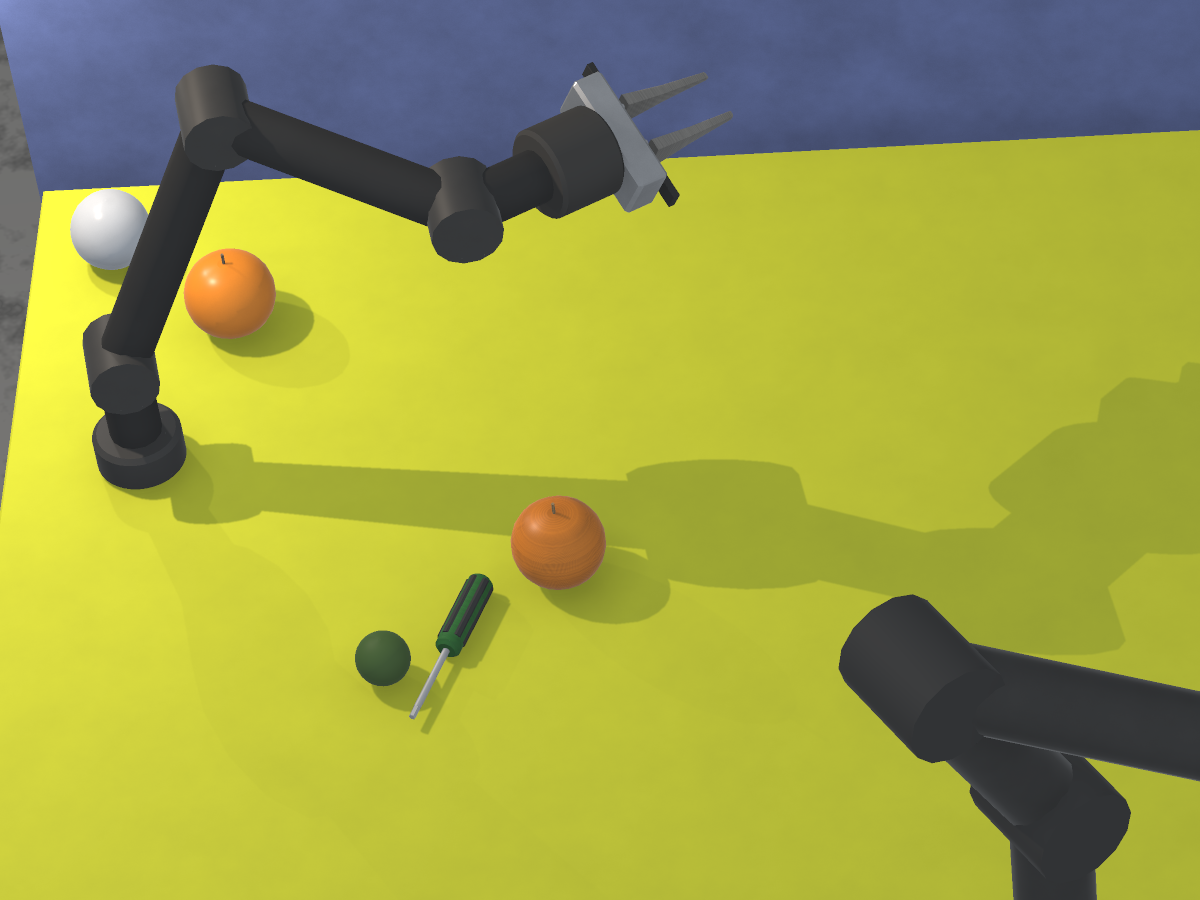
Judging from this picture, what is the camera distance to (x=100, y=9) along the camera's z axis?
4505mm

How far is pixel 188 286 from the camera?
444.6 centimetres

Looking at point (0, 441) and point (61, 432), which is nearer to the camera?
point (61, 432)

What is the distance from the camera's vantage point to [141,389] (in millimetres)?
4293

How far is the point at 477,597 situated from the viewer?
4.23 meters

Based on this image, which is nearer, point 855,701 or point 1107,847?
point 1107,847

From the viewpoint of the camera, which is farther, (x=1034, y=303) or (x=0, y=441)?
(x=0, y=441)

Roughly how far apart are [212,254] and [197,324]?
2.29 inches

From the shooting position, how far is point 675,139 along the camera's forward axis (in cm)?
417.9

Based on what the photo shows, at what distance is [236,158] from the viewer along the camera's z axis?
13.584ft

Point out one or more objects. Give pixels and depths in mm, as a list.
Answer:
- ball (382, 658): 4168 mm

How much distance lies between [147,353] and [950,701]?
939 millimetres

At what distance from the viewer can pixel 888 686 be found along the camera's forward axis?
3.60 meters

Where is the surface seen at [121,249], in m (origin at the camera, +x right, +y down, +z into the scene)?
(-0.394, -0.165, 4.506)

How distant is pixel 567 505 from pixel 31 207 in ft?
5.57

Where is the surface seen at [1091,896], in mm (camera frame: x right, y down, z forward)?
(346, 314, 3856)

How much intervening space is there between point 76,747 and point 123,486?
0.878 ft

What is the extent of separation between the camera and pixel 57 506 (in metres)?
4.36
